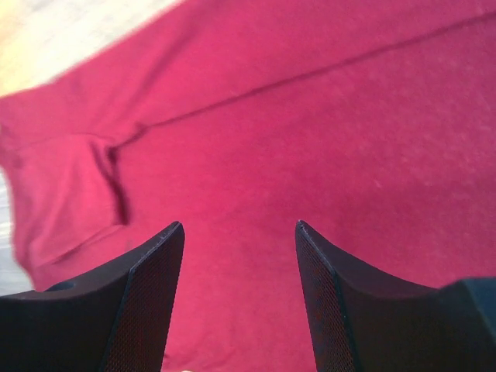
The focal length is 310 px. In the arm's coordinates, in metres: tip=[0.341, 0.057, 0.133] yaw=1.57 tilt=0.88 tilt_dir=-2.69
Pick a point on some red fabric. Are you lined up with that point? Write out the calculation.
Red fabric: at (338, 115)
Going straight down, the gripper lands at: (309, 197)
Gap right in the picture ≈ 0.024 m
Gap up in the picture ≈ 0.065 m
Picture right, in the arm's axes = (cos(yaw), sin(yaw)) = (cos(1.57), sin(1.57)) = (0.001, 1.000)
Picture up, in the arm's axes = (-sin(yaw), cos(yaw)) = (-1.000, 0.001)
Move = gap right * picture right + gap up * picture up = 0.024 * (0.001, 1.000) + 0.065 * (-1.000, 0.001) = (-0.065, 0.024) m
Target = tip + move = (0.341, 0.057) + (-0.065, 0.024) = (0.276, 0.081) m
Length of the move = sqrt((-0.065)^2 + 0.024^2) = 0.069 m
Lined up (within 0.02 m)? 0.069 >= 0.02, so no
